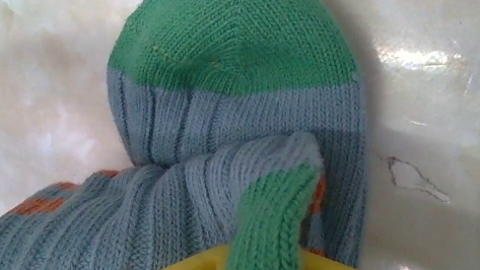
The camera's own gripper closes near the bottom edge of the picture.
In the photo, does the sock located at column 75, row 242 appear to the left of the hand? Yes.
